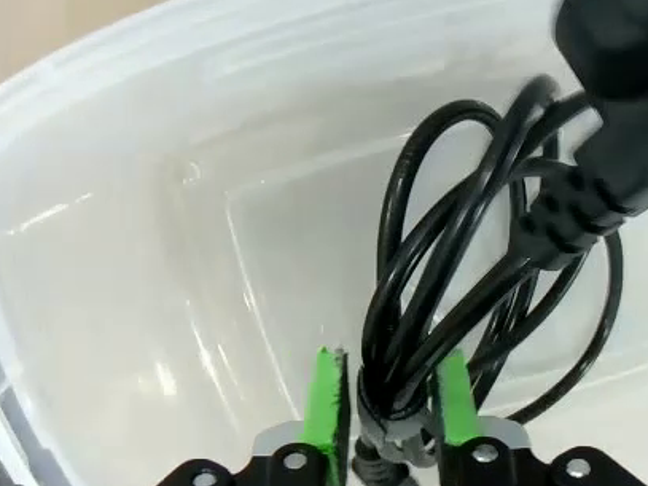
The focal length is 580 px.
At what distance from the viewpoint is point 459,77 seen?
0.622ft

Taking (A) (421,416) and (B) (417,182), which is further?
(B) (417,182)

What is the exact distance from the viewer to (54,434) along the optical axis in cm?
13.9

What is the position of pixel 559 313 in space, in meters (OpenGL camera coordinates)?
(0.093, -0.028, -0.216)

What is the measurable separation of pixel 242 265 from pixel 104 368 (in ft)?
0.227

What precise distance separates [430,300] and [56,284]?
102mm

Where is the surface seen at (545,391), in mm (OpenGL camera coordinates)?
(92, -63, -225)

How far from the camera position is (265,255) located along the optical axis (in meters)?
0.217

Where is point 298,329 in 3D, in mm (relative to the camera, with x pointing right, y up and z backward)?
(-10, -34, -226)

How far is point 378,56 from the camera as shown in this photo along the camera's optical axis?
187 millimetres

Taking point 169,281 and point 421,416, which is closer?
point 421,416

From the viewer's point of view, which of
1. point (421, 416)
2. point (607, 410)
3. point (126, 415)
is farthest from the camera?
point (607, 410)

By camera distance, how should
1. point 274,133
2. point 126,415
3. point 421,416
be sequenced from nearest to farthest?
1. point 421,416
2. point 126,415
3. point 274,133

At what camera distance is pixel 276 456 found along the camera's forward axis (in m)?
0.106

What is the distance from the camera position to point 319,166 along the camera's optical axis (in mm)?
204

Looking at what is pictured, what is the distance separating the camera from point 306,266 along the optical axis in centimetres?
21.8

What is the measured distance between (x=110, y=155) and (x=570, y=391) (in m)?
0.205

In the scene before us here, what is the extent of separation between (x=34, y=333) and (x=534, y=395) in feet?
0.628

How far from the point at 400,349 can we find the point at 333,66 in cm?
10.1

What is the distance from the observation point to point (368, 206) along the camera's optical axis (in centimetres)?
20.9

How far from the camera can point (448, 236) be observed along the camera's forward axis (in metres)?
0.130

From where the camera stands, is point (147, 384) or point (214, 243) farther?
point (214, 243)

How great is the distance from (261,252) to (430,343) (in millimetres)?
96
